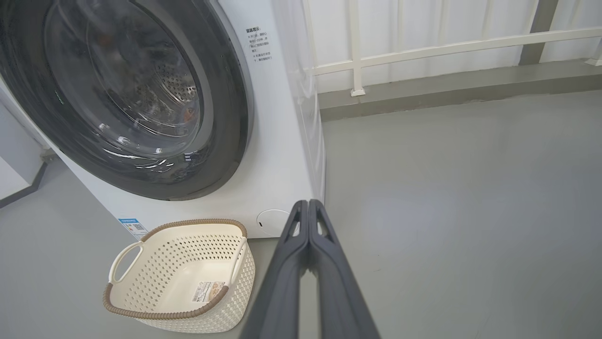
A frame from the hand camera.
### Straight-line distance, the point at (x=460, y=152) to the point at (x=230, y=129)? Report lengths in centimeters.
76.9 cm

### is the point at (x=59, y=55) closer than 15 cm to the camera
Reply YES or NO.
NO

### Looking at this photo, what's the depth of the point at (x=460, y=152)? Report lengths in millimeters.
774 mm

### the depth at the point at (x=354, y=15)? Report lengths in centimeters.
92.5 cm

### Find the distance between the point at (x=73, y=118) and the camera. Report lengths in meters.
0.439 m

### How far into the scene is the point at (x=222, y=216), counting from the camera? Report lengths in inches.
22.4 in

